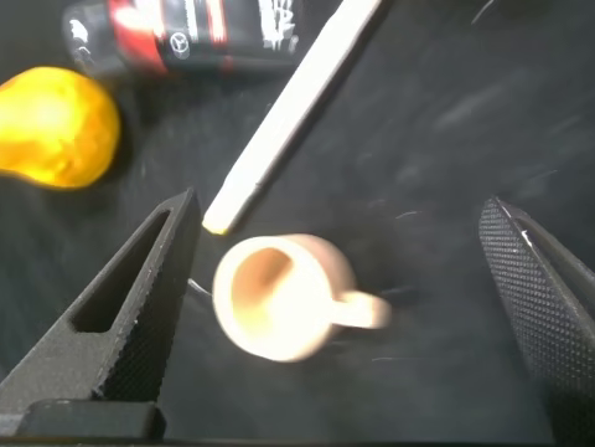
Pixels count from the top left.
In this picture, how far from the camera is the point at (542,234)? Reply in plain English.

4.1 in or so.

how far away is the point at (41,24) from the camera in this shot
Reply in plain English.

Close to 12.2 in.

Give the depth of the point at (71,101) relative to the camera. Reply in plain English.

Estimated at 9.3 in.

Does the point at (493,221) appear closer to the camera than the point at (445,78) in this picture? Write 1 for yes and 0 for no.

1

For this image, determine the depth of the point at (170,293). Reply in plain English.

It's 4.0 in away.

How far is the point at (493,221) away from the point at (71,101)? Reply in plain English.

It's about 9.2 in.

